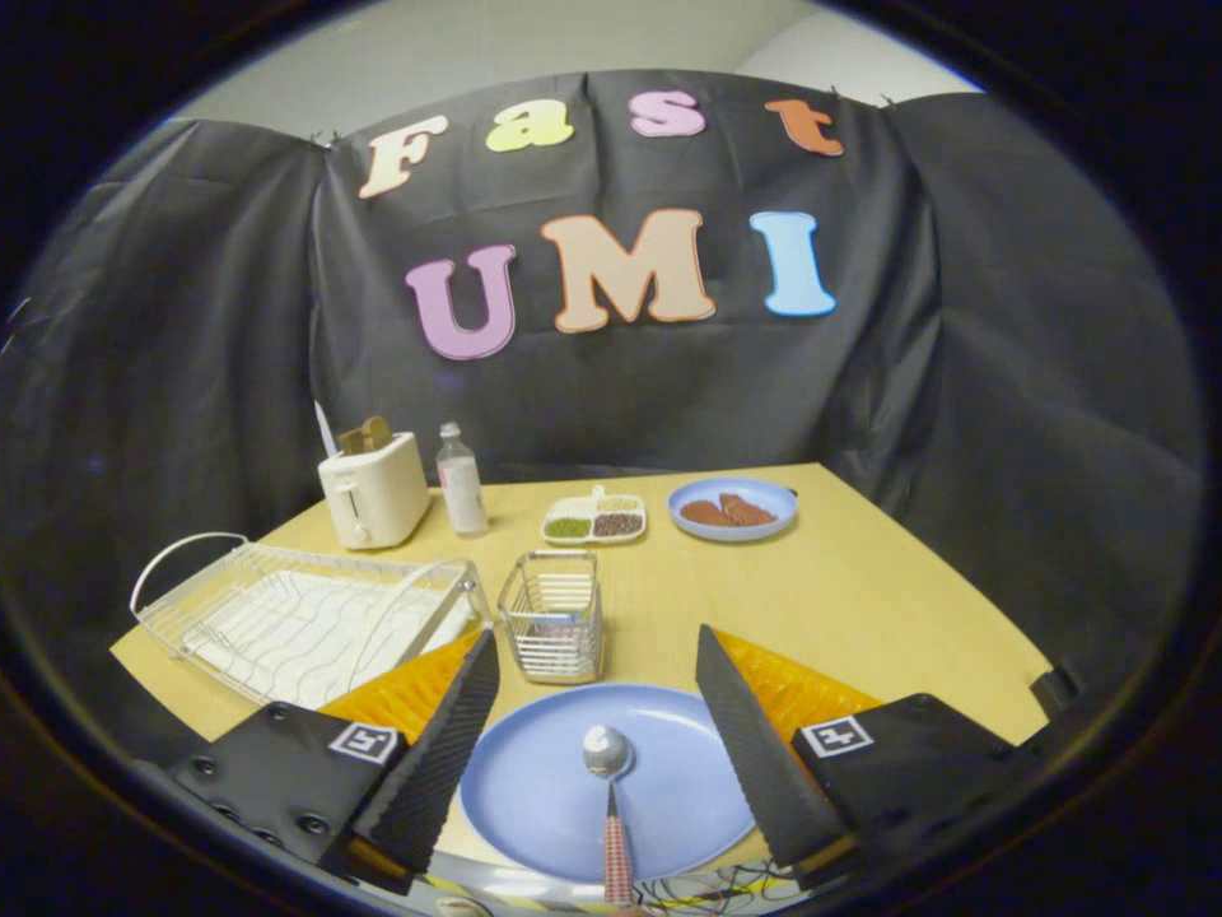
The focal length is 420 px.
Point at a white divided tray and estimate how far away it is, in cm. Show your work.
Position in the image: (603, 504)
Endpoints: (545, 517), (646, 512)
Span in the image = √((646 − 545)² + (517 − 512)²) = 101 px
True span ≈ 16.2 cm
Distance from the camera = focal length × true span ÷ span in the image = 420 × 16.2 ÷ 101 = 67.4 cm
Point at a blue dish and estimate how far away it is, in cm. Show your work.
Position in the image: (768, 494)
Endpoints: (668, 510), (796, 510)
Span in the image = 796 − 668 = 128 px
True span ≈ 20.5 cm
Distance from the camera = focal length × true span ÷ span in the image = 420 × 20.5 ÷ 128 = 67.3 cm
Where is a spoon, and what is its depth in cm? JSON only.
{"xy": [610, 755], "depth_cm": 22.8}
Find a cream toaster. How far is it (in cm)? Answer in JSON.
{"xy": [377, 494], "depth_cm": 58.4}
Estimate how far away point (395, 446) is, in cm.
65.6
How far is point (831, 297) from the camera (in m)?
0.765
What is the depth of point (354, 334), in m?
0.932
